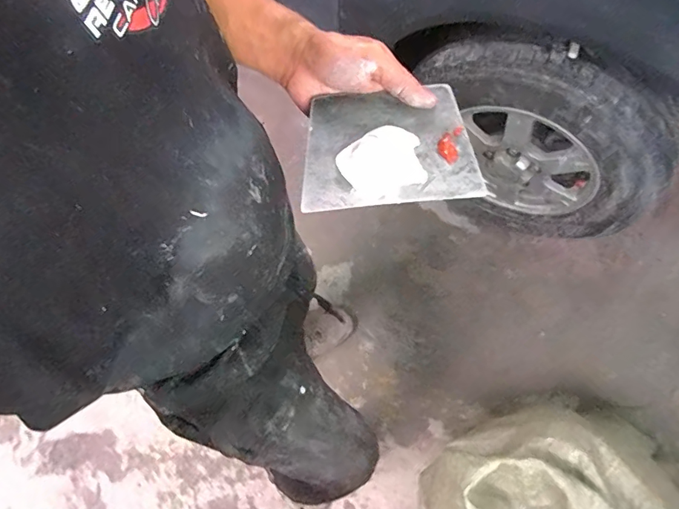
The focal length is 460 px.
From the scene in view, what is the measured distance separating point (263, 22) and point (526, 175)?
878 mm

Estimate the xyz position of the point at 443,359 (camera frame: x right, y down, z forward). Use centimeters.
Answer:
(29.1, 29.0, 128.0)

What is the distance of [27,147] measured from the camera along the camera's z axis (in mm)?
191

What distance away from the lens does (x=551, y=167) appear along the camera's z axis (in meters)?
1.03

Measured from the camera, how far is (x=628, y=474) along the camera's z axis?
73.5 centimetres

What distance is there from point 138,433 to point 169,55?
48.76 inches

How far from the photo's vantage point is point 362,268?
1385mm

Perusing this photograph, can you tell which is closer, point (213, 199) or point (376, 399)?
point (213, 199)

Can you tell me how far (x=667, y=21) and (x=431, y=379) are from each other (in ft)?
3.07

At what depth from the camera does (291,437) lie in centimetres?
55.6

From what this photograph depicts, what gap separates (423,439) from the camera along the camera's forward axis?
1188 mm

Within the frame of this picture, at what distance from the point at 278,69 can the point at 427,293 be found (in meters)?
1.08

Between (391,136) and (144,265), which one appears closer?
(144,265)

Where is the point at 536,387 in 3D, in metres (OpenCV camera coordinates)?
(0.528, 0.352, 1.234)

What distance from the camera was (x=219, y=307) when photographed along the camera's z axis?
0.36 metres

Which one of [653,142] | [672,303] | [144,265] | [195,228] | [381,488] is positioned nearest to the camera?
[144,265]

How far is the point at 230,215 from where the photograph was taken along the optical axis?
326 mm

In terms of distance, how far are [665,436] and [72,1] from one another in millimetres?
1408

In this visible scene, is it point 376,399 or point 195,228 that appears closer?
point 195,228

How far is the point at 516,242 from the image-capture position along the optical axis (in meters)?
1.39

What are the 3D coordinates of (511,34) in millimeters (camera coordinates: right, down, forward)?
(309, -397, 796)

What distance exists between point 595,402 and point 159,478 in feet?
3.75

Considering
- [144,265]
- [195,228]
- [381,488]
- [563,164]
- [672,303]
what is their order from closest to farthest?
[144,265]
[195,228]
[563,164]
[381,488]
[672,303]
